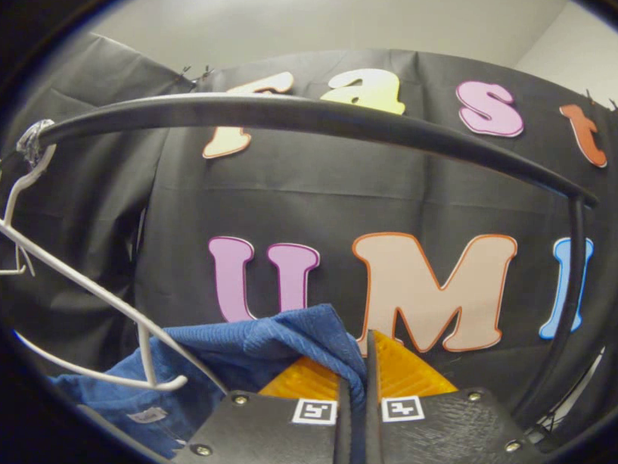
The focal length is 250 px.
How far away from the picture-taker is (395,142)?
0.101 metres

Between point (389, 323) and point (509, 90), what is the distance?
0.845 m

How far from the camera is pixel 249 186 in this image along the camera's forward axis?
600 millimetres

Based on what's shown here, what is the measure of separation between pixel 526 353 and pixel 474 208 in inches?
17.14

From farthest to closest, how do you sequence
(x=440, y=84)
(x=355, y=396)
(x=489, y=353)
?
1. (x=440, y=84)
2. (x=489, y=353)
3. (x=355, y=396)

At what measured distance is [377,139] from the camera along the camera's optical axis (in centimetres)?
10.1

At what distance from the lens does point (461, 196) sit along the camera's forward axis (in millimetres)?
433

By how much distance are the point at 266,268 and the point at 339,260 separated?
17.3 centimetres

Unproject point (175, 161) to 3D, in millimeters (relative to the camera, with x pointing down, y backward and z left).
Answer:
(-270, -727, 480)

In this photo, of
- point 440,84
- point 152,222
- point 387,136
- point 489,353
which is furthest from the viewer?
point 152,222

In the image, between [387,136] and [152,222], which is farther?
[152,222]

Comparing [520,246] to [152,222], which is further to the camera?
[152,222]

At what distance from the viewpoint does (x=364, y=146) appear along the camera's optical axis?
52.3cm

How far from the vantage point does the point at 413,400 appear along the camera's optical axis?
56 mm

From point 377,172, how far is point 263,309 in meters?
0.440

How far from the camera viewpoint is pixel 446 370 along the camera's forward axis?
392 mm

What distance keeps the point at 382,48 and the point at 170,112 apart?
89.9 cm

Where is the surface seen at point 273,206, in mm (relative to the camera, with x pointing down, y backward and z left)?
(-68, -567, 85)

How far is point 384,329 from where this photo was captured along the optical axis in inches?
17.39

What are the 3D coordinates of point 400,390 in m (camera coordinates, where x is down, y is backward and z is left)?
(0.069, -0.069, -0.031)

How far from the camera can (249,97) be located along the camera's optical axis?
9.1 cm

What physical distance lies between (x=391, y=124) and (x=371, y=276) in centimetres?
40.2

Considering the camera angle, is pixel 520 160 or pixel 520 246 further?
pixel 520 246
